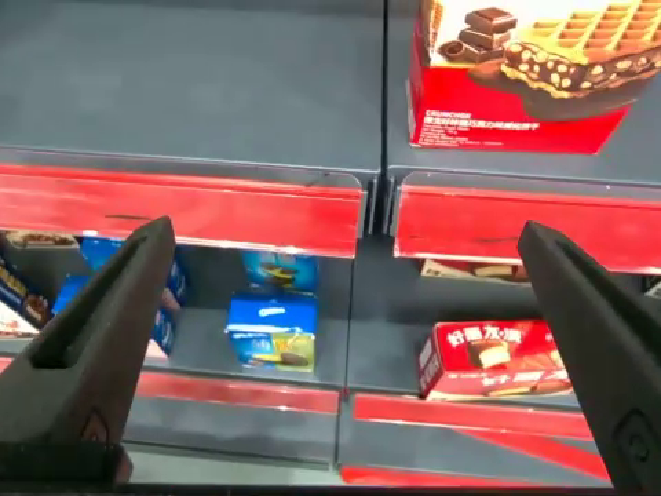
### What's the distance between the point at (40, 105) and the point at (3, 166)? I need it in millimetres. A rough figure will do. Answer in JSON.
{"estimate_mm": 44}

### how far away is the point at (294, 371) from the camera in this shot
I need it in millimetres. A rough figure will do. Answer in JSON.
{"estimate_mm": 568}

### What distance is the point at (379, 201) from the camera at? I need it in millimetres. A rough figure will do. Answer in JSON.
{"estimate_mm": 244}

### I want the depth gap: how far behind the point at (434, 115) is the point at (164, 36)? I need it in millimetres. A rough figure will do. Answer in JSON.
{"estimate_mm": 73}

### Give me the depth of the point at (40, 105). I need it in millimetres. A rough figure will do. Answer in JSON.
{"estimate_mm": 257}

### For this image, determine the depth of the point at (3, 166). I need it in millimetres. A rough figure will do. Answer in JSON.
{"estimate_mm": 239}

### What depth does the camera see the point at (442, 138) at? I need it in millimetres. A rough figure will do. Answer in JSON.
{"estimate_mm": 229}

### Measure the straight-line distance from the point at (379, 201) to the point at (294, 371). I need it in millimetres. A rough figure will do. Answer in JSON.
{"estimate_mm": 379}

